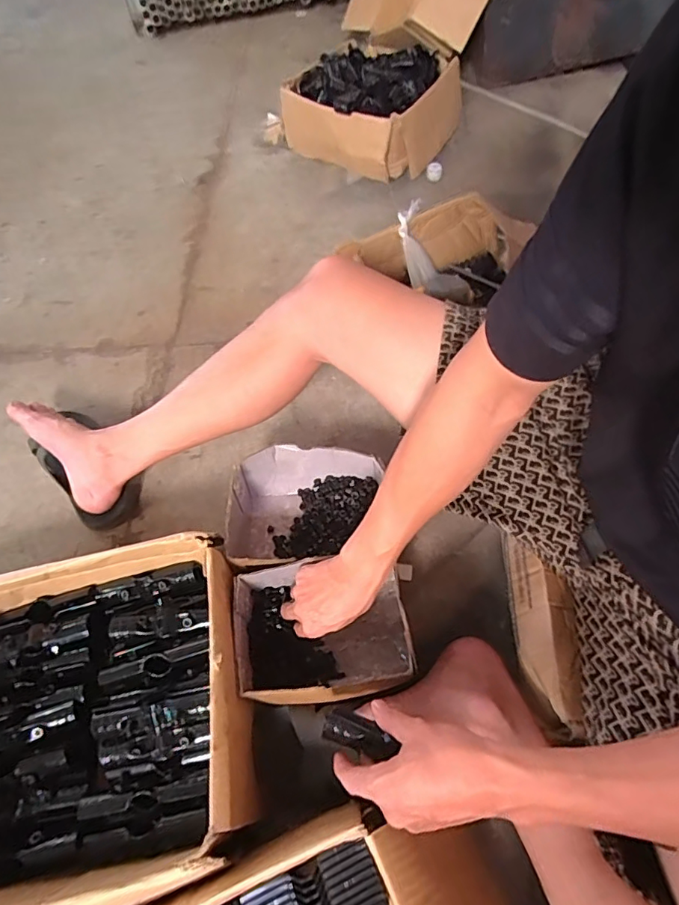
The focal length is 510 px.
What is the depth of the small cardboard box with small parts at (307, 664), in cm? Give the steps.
Edges: (233, 635), (411, 635)
True size: about 20.8 cm
Apparent size = 411 - 233 = 178 px
Distance from the camera = focal length * true size / apparent size = 510 * 20.8 / 178 = 59.6 cm
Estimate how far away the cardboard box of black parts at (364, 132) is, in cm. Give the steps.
Edges: (283, 135), (461, 108)
True size: about 42.1 cm
Apparent size = sqrt((461 - 283)^2 + (135 - 108)^2) = 180 px
Distance from the camera = focal length * true size / apparent size = 510 * 42.1 / 180 = 119.3 cm
